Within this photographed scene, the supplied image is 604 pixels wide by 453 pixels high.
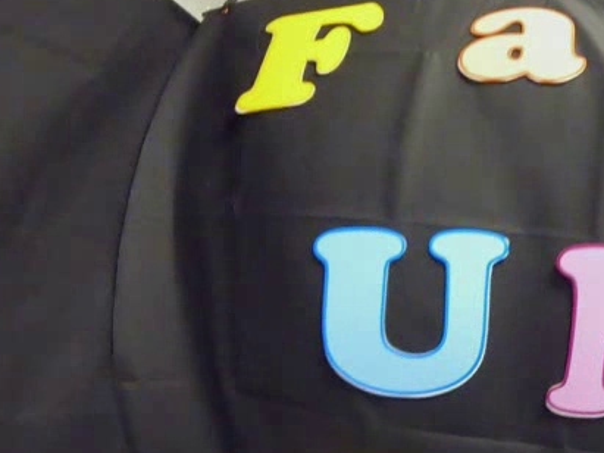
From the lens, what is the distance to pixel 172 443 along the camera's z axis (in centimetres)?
92.1

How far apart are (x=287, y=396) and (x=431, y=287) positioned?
0.372m

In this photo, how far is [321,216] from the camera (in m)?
0.888

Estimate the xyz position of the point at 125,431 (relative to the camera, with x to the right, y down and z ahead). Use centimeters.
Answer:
(-42.5, 43.2, 89.6)

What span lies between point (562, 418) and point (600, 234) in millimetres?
351

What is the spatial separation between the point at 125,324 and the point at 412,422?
0.648 metres

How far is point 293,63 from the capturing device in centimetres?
102.7

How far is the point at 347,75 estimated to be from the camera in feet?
3.082

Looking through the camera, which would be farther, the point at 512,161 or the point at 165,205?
the point at 165,205

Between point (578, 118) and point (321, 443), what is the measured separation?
0.818 meters

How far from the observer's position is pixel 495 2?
0.848 meters

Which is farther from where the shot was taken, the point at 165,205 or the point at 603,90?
the point at 165,205

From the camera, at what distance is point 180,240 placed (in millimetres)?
1043

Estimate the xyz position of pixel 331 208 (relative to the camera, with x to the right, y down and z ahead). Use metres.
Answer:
(0.053, -0.037, 0.881)

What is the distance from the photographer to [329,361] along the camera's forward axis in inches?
32.54

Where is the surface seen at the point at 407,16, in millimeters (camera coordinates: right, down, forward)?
(160, -522, 927)

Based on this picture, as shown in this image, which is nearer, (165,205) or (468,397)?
(468,397)

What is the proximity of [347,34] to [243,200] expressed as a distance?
0.456 meters

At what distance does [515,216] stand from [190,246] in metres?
0.674

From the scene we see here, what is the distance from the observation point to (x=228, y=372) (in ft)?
3.101

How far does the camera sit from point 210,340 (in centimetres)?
98.0
